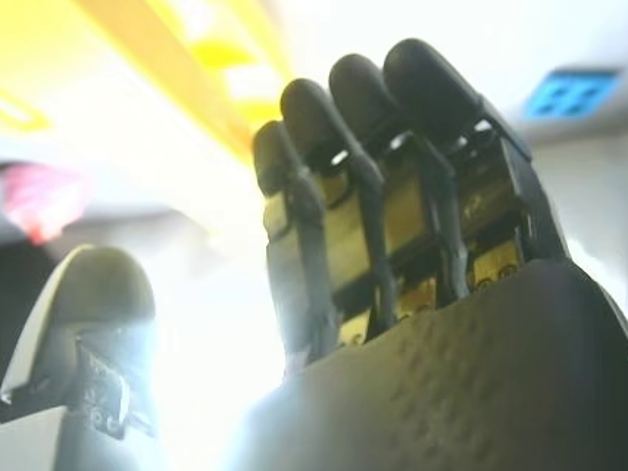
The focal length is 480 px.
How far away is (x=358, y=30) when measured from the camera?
244 mm

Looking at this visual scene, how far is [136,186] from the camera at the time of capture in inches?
18.22

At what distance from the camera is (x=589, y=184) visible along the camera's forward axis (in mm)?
355

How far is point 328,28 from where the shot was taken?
0.24 m

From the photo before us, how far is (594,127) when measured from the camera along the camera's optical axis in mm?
346

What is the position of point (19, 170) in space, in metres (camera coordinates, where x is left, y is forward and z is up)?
(0.251, 0.412, 0.056)

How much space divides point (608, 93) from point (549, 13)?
10.1cm

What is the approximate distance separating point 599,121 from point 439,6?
0.594 ft

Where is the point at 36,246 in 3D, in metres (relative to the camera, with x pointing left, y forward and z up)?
(0.381, 0.661, -0.015)

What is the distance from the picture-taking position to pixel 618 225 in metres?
0.34

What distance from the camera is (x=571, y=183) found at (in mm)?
361

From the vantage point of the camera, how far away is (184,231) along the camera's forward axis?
537 millimetres

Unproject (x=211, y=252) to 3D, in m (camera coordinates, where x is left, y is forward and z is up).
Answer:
(0.111, 0.515, -0.018)

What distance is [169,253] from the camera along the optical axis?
541 mm

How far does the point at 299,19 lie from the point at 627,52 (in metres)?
0.18
